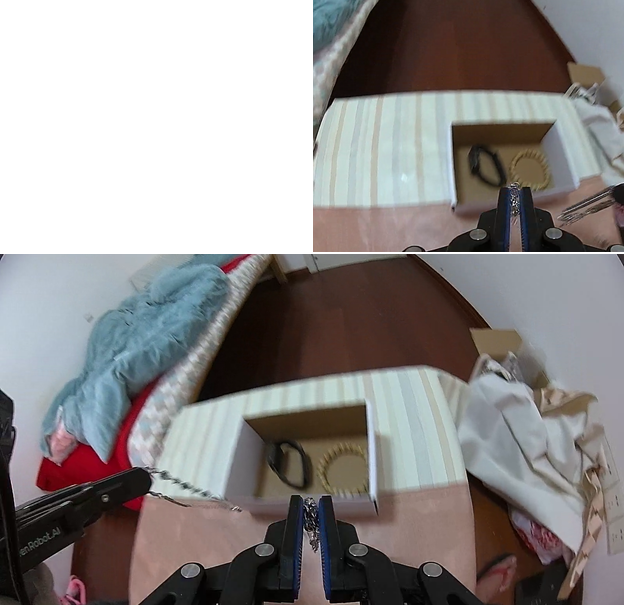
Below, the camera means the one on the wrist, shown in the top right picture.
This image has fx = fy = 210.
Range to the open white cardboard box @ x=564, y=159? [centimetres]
30.1 cm
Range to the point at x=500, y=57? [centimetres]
122.6 cm
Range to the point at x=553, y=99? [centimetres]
45.4 cm
